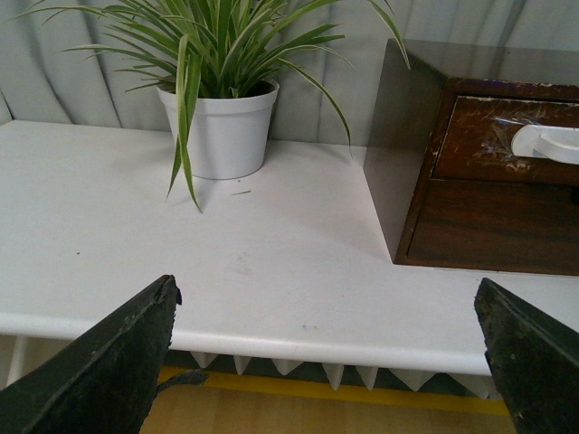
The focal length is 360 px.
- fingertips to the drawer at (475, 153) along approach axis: 23.9 cm
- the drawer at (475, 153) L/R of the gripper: right
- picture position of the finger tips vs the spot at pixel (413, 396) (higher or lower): higher
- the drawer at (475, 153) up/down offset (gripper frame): down by 4.4 cm
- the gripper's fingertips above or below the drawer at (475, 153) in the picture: below
